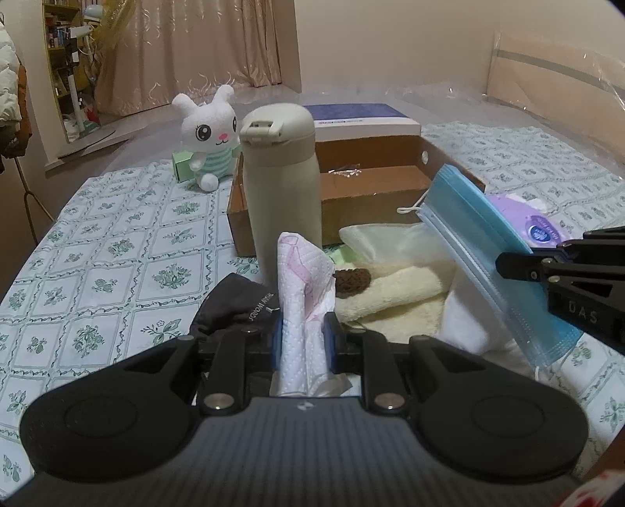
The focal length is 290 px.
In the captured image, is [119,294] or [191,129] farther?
[191,129]

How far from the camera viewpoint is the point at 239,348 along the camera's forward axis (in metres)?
0.087

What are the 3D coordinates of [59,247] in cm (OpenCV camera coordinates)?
(-43.7, 0.2, 38.2)

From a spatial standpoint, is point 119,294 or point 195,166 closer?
point 119,294

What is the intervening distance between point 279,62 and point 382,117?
4.767 feet

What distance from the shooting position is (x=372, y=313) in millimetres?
227

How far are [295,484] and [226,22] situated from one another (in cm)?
219.9

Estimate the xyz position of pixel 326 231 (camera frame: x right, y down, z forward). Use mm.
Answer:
(26, -17, 331)

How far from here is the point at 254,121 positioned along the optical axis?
20.1 cm

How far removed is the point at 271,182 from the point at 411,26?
1539 millimetres

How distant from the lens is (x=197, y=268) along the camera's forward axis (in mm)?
335

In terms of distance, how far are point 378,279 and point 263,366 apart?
178mm

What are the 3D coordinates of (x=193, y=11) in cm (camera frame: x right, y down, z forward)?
(-74.9, -159.3, 136.8)

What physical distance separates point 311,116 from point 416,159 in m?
0.372

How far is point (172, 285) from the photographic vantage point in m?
0.313

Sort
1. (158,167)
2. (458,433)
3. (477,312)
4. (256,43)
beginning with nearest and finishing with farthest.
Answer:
(458,433), (477,312), (158,167), (256,43)

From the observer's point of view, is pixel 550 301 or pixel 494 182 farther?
pixel 494 182

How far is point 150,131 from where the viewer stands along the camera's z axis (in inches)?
38.07

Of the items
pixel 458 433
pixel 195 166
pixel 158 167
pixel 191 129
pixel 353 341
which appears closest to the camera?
pixel 458 433

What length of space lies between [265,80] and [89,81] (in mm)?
1300

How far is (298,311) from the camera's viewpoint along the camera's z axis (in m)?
0.141

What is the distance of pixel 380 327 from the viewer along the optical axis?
0.720ft

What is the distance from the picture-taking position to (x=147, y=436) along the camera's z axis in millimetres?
44
